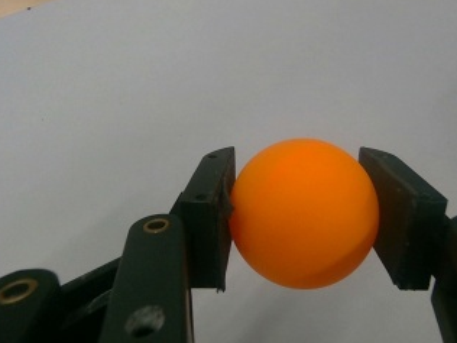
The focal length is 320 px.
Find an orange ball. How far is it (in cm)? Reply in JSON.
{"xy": [305, 213], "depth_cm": 8.1}
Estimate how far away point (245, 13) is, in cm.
27.4
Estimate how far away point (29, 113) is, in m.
0.20
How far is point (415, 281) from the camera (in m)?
0.08
